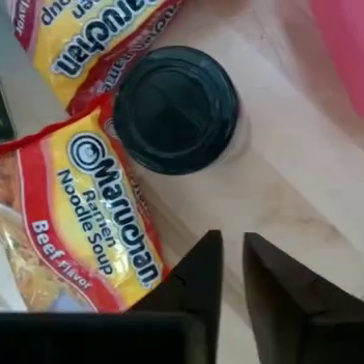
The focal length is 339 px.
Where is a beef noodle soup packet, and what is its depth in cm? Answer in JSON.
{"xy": [68, 212], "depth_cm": 20.3}
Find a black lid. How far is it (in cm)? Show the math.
Position in the image: (179, 108)
Edge pixels: (136, 160), (217, 61)
Span in the image = √((217 - 136)² + (160 - 61)²) = 128 px
True span ≈ 4.4 cm
Depth = focal length · true span / span in the image = 339 · 4.4 / 128 = 11.7 cm
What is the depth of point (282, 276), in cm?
7.3
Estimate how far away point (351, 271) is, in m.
0.211
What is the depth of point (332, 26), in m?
0.200
